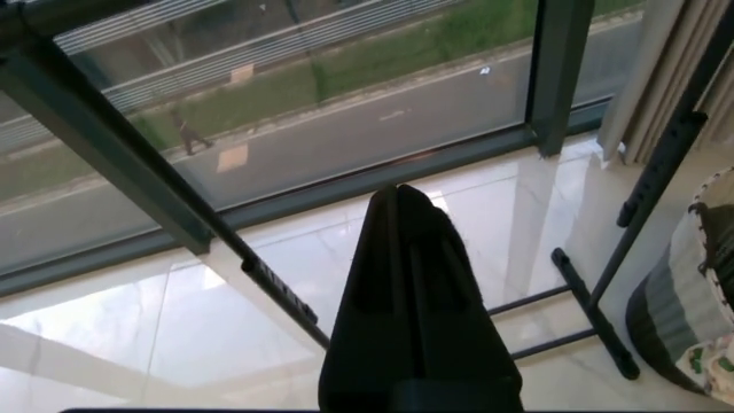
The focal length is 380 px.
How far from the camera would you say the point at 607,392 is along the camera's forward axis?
0.975 metres

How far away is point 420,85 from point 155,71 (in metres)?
0.826

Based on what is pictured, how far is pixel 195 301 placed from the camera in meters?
1.411

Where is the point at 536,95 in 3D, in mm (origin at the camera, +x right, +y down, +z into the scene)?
(632, -417, 1366)

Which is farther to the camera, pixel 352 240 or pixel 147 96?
pixel 352 240

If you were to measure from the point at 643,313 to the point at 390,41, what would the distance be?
1.015 metres

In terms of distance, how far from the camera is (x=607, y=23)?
1.207 meters

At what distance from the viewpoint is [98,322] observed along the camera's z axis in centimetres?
144.9

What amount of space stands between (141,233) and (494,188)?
147.5 centimetres

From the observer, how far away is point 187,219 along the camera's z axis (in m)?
1.442

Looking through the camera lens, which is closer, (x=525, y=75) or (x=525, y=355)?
(x=525, y=355)

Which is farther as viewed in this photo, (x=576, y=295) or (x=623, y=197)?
(x=623, y=197)

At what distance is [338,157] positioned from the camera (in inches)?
57.70

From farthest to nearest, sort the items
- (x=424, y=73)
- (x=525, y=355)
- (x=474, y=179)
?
(x=474, y=179), (x=424, y=73), (x=525, y=355)

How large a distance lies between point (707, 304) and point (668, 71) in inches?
28.76

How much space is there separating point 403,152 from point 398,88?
295 mm

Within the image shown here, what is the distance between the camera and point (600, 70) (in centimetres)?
135.7

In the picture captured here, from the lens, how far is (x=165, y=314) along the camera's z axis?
1407mm

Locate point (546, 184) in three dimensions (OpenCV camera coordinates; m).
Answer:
(0.669, -0.092, 1.368)

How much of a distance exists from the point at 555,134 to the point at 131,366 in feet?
5.699

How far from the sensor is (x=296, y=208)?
152.0 cm

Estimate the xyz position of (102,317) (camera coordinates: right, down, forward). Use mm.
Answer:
(-1033, 426, 1463)

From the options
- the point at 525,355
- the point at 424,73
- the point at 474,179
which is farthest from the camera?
the point at 474,179
